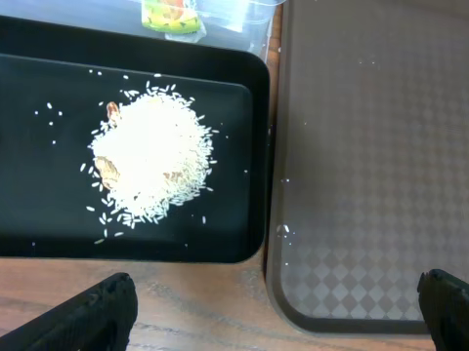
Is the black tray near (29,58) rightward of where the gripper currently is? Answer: Nope
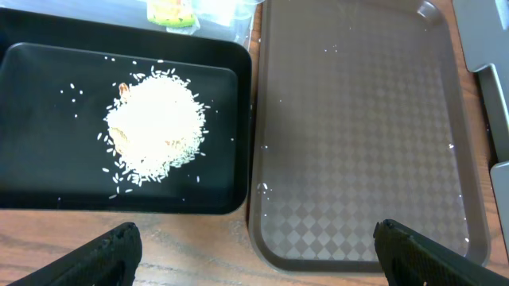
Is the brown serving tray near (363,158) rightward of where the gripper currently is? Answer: Yep
